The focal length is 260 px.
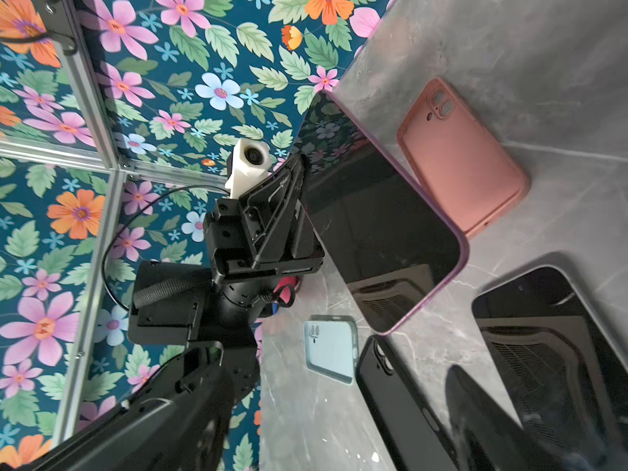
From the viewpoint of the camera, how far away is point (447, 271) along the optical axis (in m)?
0.113

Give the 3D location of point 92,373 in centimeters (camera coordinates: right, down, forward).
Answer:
(-50.6, 29.5, 66.0)

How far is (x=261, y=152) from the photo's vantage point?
0.291 meters

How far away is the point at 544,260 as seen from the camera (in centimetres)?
16.7

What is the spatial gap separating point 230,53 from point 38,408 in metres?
0.777

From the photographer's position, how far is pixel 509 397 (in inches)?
7.16

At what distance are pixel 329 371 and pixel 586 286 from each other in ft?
1.108

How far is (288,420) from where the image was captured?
21.21 inches

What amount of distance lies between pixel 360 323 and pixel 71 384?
666 mm

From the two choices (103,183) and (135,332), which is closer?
(135,332)

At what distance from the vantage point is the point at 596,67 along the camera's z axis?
147mm

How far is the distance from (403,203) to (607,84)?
0.148 metres

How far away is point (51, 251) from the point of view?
0.672 m

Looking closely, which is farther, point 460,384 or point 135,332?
point 135,332

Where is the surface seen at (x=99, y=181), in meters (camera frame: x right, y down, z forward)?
(-0.564, -0.136, 0.741)

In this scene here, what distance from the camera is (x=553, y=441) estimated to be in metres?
0.152

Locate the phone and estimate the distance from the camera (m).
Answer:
(382, 244), 0.142 m
